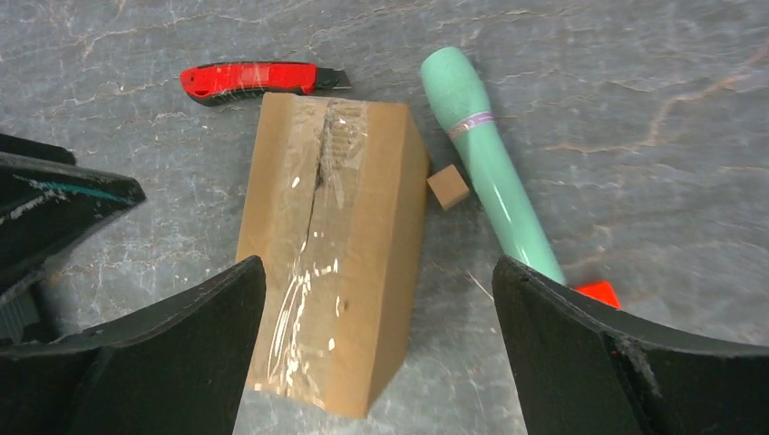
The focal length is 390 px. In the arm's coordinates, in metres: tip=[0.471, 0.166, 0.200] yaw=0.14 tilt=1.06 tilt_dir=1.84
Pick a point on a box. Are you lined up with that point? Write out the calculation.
Box: pixel (332, 227)
Going straight down, the gripper lands at: (432, 272)
Gap right in the image ≈ -0.042 m
Gap up in the image ≈ 0.024 m
Image right, in the arm's axes = (cos(yaw), sin(yaw)) = (cos(0.14), sin(0.14)) = (0.990, 0.140)
Image up, in the arm's axes = (-sin(yaw), cos(yaw)) = (-0.140, 0.990)
Move = gap right * image right + gap up * image up = -0.042 * (0.990, 0.140) + 0.024 * (-0.140, 0.990) = (-0.045, 0.018) m
Goal = tip + move = (0.471, 0.166) + (-0.045, 0.018) = (0.426, 0.184) m
Length of the move = sqrt((-0.045)^2 + 0.018^2) = 0.048 m
Lined up (within 0.02 m)? 0.048 >= 0.02, so no
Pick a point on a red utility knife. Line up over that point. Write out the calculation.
Red utility knife: pixel (217, 83)
Going straight down, the gripper lands at: (432, 272)
Gap right in the image ≈ -0.198 m
Gap up in the image ≈ 0.180 m
Image right, in the arm's axes = (cos(yaw), sin(yaw)) = (cos(0.14), sin(0.14)) = (0.990, 0.140)
Image up, in the arm's axes = (-sin(yaw), cos(yaw)) = (-0.140, 0.990)
Move = gap right * image right + gap up * image up = -0.198 * (0.990, 0.140) + 0.180 * (-0.140, 0.990) = (-0.221, 0.150) m
Goal = tip + move = (0.471, 0.166) + (-0.221, 0.150) = (0.250, 0.316) m
Length of the move = sqrt((-0.221)^2 + 0.150^2) = 0.267 m
Lined up already (within 0.02 m)? 0.267 >= 0.02, so no
